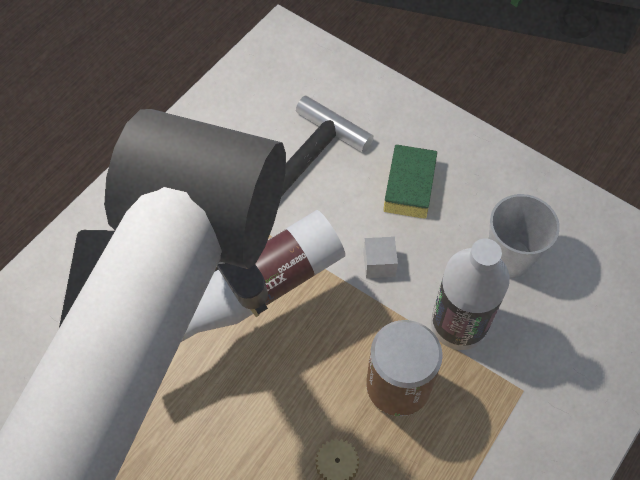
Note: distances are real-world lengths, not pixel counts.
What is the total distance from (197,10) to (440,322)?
4.953 feet

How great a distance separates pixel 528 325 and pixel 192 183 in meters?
0.545

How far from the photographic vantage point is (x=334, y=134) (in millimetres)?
1082

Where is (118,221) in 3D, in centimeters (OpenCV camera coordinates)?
(-14.6, -1.3, 59.1)

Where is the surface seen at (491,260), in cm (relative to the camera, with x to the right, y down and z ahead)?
(16.9, 2.0, 80.3)

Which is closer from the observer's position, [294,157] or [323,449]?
[323,449]

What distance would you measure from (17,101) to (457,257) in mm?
1529

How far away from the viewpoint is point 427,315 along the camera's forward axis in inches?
38.44

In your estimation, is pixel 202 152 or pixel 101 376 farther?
pixel 202 152

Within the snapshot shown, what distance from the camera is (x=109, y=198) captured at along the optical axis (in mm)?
579

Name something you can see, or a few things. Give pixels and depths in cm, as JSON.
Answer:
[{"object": "cup", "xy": [523, 231], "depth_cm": 100.1}, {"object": "can", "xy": [403, 367], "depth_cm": 83.0}]

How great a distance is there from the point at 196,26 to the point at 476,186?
4.284 feet

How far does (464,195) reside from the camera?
3.461ft

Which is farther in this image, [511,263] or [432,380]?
[511,263]

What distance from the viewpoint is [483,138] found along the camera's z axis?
1.097 m

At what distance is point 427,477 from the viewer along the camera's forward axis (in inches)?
34.89

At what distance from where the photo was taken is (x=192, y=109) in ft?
3.683

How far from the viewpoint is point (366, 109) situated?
1.121 meters
